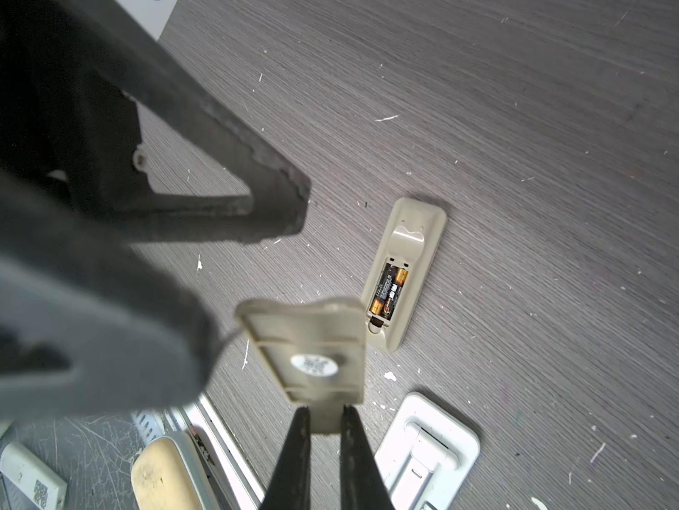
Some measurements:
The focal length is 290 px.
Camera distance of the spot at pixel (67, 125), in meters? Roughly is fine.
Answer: Somewhere near 0.07 m.
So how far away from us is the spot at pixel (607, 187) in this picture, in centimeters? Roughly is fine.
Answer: The camera is 23 cm from the spot at pixel (607, 187).
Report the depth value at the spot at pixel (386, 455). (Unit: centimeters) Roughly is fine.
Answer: It's roughly 26 cm from the lens.
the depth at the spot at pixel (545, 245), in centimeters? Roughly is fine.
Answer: About 24 cm from the camera.
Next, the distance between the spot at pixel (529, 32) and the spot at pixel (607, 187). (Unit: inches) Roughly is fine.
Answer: Straight line: 6 in.
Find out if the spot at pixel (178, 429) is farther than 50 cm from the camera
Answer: no
